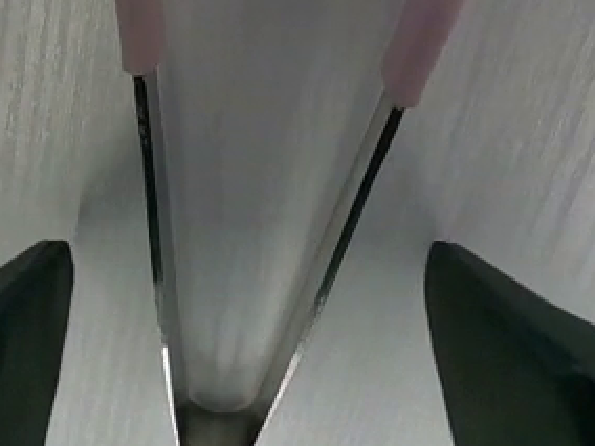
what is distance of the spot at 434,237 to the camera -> 0.155 meters
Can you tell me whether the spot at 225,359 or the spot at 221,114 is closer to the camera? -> The spot at 221,114
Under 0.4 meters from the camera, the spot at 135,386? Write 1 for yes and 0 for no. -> 1
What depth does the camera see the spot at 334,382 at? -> 0.171 meters
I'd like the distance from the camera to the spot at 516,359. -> 0.105 meters
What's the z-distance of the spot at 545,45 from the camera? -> 0.136 meters
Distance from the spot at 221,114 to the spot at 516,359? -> 0.066 meters
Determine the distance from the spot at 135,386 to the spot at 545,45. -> 0.105 meters
